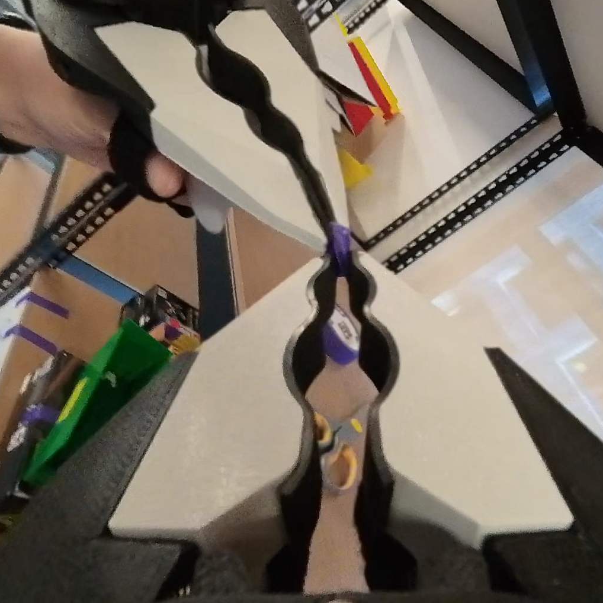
- Which is at less depth: point (206, 29) or point (484, 236)? Reply in plain English.
- Point (206, 29) is closer to the camera.
- Which is nearest the camera out of point (525, 172) and point (400, 134)? Reply in plain English.
- The closer one is point (525, 172).
- Compare point (72, 418) with point (434, 30): which one is closer to the camera? Reply in plain English.
- Point (72, 418) is closer.
- How far does point (366, 281) lie from the point of view of this shot? Reply in plain English.
- Close to 11.7 centimetres.
